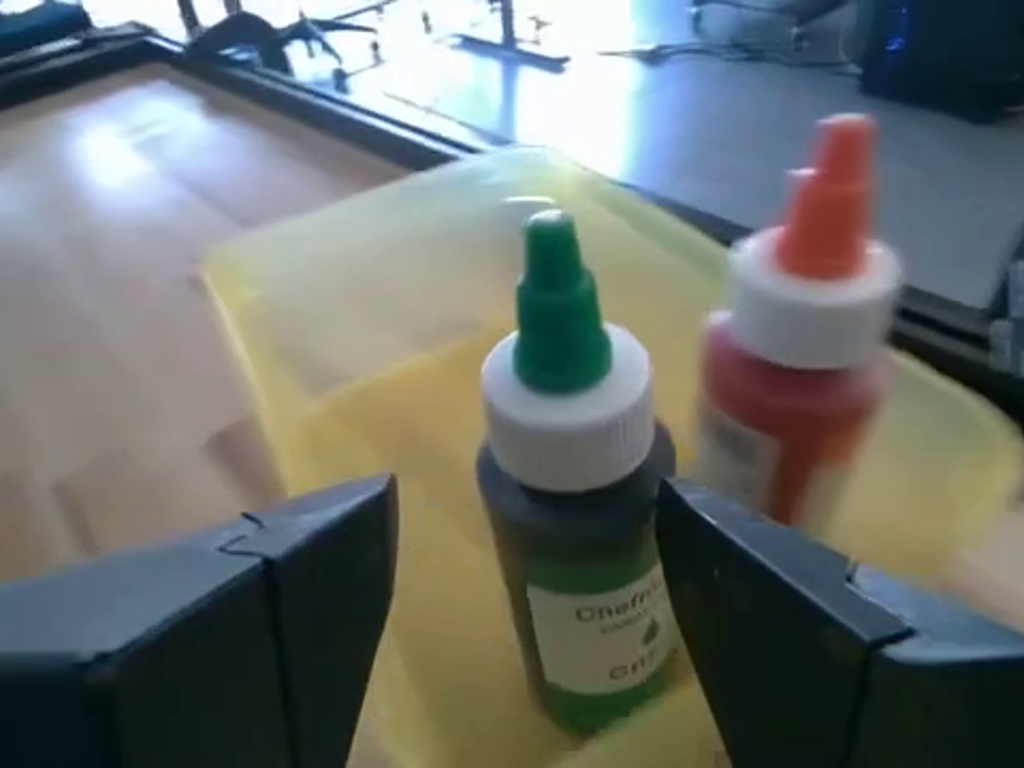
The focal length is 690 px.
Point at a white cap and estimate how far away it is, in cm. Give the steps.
Position in the image: (570, 440)
Endpoints: (486, 418), (652, 403)
Apparent span = sqrt((652 - 486)**2 + (418 - 403)**2) = 167 px
True span ~ 2.5 cm
Distance = focal length * true span / apparent span = 690 * 2.5 / 167 = 10.3 cm
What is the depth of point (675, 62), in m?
2.806
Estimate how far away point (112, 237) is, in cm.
38.7
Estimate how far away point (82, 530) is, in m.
0.228
